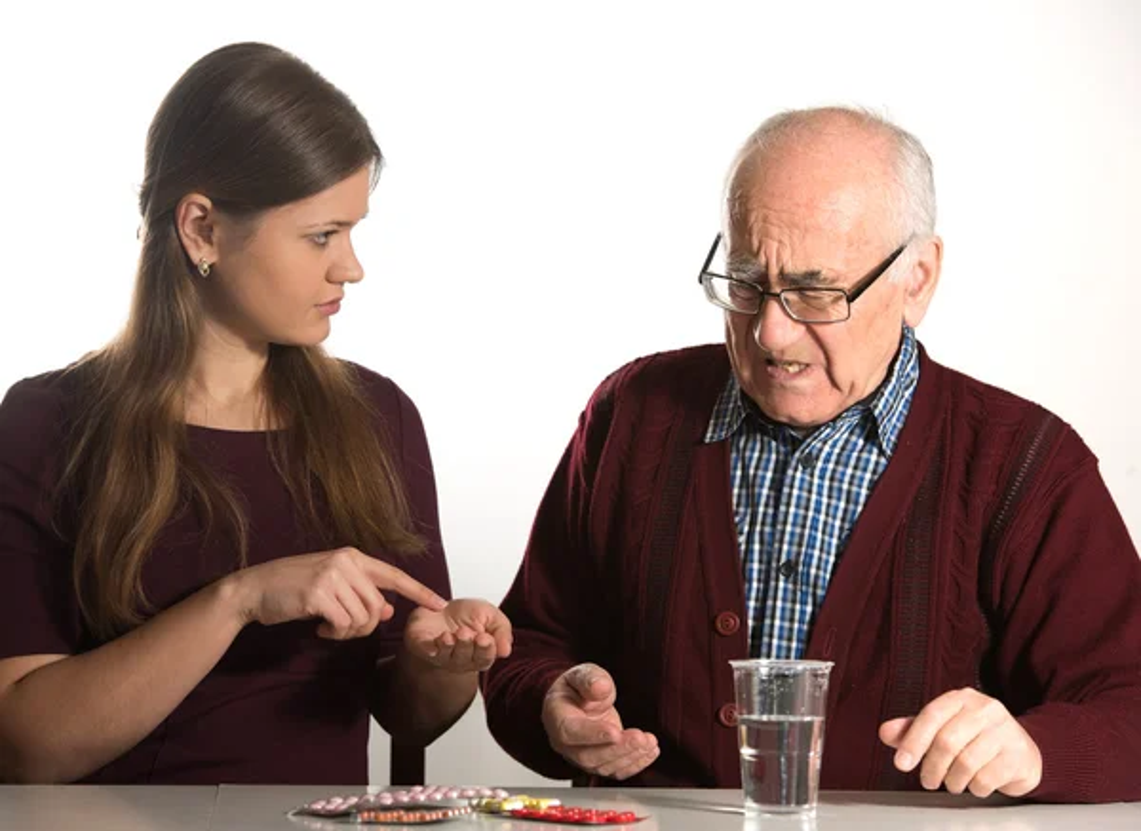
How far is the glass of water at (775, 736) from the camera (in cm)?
179.8
